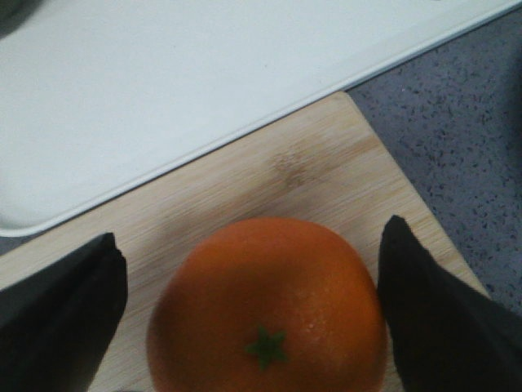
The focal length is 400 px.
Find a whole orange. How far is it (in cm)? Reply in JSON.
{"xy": [269, 309], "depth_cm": 10.5}
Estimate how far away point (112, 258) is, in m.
0.098
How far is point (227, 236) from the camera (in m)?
0.124
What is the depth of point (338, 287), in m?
0.110
